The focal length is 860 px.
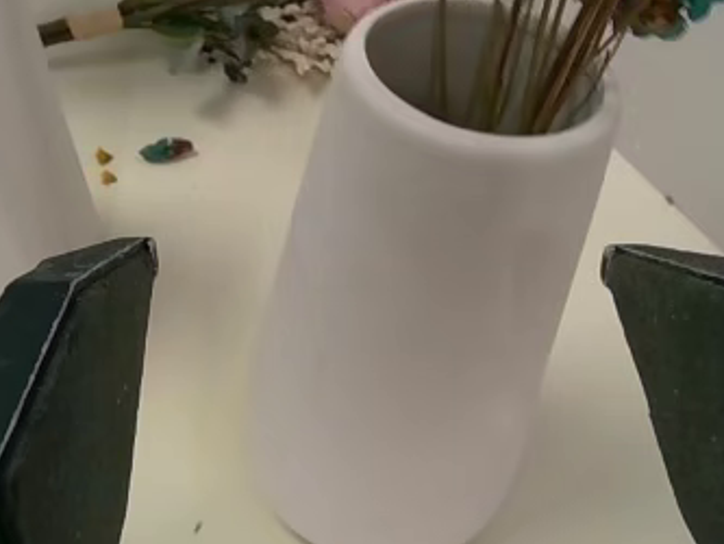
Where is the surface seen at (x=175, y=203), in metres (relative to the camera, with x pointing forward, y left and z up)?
(0.343, 0.075, 0.028)

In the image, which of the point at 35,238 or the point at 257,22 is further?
the point at 257,22

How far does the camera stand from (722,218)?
401mm

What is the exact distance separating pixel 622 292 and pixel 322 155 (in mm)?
99

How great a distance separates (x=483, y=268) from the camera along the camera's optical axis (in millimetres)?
181

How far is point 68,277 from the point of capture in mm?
79

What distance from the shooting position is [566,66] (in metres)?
0.175

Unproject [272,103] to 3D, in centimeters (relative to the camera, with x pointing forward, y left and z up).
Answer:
(40.1, 4.2, 8.0)

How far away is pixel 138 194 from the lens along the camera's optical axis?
0.341 metres

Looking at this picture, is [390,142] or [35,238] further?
[35,238]

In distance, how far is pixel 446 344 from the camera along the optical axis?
0.195 m

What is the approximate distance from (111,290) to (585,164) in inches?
4.63

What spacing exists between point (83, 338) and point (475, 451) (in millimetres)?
163

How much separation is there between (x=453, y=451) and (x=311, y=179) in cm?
7.6

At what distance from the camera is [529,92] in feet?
0.606

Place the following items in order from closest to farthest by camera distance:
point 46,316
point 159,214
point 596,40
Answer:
point 46,316 → point 596,40 → point 159,214

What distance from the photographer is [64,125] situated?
25.7cm

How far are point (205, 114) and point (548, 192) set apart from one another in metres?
0.244

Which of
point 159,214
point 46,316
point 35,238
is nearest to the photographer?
point 46,316

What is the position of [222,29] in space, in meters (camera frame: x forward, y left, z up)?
(0.388, 0.064, 0.113)

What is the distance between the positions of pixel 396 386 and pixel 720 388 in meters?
0.125

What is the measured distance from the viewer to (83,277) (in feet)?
0.261

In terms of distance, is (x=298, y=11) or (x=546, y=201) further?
(x=298, y=11)
